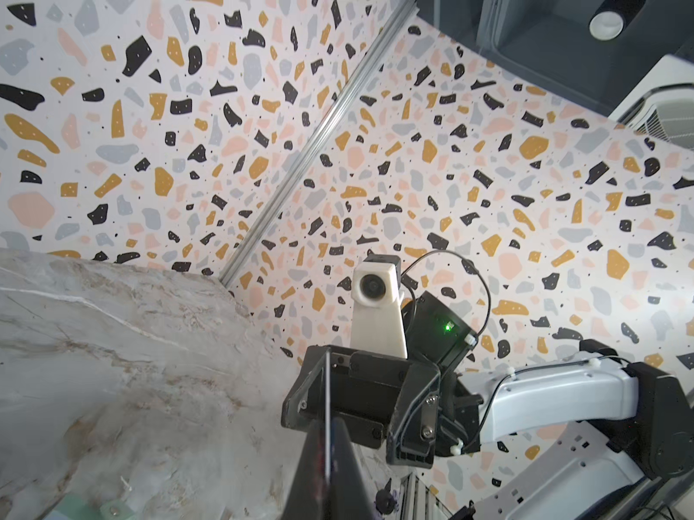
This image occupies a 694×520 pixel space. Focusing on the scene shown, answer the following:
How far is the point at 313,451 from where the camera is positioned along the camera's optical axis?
0.077 metres

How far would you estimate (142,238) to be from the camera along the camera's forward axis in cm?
61.0

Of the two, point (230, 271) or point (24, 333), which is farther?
point (230, 271)

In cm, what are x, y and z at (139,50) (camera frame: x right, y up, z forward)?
(-32.4, 30.5, 44.8)

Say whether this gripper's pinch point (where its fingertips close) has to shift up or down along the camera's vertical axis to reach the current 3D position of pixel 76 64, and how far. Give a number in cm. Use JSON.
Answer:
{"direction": "up", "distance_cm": 31.1}

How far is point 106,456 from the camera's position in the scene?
0.284 m

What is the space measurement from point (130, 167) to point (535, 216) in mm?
889

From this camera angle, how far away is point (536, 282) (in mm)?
735

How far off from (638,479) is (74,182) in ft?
2.840

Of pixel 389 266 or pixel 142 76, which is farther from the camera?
pixel 142 76

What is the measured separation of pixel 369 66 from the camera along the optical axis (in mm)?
882

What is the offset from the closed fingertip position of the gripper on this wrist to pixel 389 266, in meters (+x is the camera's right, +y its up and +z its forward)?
(0.040, 0.050, 0.144)

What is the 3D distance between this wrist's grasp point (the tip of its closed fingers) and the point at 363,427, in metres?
0.159

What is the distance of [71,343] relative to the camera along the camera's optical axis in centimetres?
35.7

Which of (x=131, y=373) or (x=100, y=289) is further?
(x=100, y=289)

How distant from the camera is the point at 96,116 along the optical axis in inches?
17.46

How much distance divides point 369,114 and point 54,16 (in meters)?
0.692

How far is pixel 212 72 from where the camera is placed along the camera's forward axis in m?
0.554

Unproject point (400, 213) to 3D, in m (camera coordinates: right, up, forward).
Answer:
(0.143, 0.116, 0.830)

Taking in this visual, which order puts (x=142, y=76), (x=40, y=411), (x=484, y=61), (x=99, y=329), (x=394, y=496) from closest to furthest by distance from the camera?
1. (x=40, y=411)
2. (x=99, y=329)
3. (x=142, y=76)
4. (x=394, y=496)
5. (x=484, y=61)

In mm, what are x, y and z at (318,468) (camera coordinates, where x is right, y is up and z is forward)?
(-7, -49, 71)

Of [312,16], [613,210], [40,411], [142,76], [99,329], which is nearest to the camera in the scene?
[40,411]

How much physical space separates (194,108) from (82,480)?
564 millimetres

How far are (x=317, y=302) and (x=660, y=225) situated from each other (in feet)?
2.632

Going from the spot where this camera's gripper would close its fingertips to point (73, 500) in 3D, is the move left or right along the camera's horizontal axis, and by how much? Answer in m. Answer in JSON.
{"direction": "left", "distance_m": 0.238}

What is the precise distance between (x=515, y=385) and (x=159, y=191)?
68.3 centimetres

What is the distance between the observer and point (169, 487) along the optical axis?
0.996 ft
